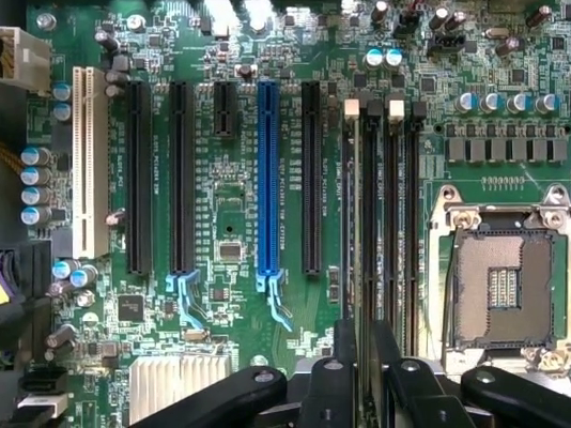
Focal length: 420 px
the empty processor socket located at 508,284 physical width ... 4.9 cm.
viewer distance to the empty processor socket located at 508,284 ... 20.9 cm.
